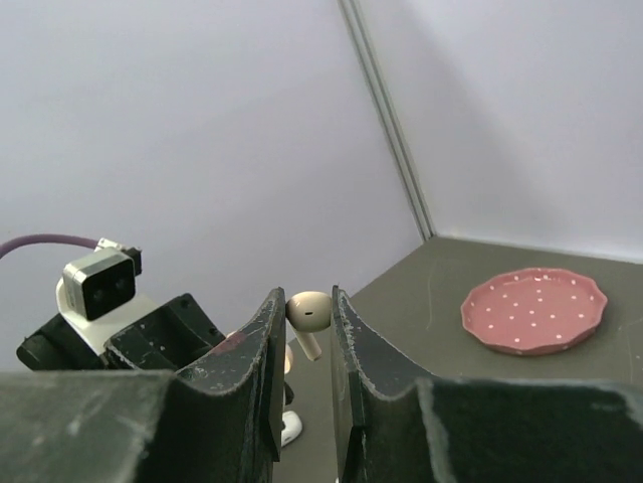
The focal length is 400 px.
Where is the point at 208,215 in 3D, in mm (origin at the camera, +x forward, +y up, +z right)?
(744, 54, -213)

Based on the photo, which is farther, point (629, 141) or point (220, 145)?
point (220, 145)

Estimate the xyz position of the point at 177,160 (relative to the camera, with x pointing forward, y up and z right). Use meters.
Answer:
(0.706, 0.151, -0.259)

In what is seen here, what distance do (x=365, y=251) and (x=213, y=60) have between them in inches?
20.14

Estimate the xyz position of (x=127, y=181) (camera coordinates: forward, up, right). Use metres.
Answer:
(0.669, 0.108, -0.332)

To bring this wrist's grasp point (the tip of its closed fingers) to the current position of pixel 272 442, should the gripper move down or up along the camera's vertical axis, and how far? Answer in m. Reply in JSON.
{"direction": "down", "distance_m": 0.025}

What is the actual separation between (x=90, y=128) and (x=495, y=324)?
0.71m

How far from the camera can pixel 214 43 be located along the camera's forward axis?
2.350 ft

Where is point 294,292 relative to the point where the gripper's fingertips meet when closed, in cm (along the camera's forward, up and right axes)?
(70.3, -8.2, -5.3)

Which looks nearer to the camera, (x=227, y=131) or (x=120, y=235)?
(x=120, y=235)

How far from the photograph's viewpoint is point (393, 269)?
911mm

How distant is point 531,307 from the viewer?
59.5 cm

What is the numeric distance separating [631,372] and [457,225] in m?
0.52

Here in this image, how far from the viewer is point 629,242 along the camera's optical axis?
0.62m

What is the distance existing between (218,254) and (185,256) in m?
0.06

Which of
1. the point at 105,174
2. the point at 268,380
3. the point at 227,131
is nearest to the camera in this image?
the point at 268,380

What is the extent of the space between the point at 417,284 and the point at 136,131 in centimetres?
59.9

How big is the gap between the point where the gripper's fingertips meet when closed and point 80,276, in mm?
193

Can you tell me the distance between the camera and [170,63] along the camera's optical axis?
68.3 cm

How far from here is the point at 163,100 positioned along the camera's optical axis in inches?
26.89

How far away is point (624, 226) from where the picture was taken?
2.027 feet

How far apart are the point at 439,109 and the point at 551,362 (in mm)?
523

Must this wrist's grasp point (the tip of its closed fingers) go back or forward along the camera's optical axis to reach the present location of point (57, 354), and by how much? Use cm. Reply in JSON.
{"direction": "forward", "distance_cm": 16.6}

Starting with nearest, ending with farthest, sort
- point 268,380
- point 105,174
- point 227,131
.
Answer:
1. point 268,380
2. point 105,174
3. point 227,131

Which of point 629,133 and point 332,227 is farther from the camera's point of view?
point 332,227

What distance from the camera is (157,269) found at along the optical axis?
0.71 meters

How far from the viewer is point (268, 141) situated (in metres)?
0.79
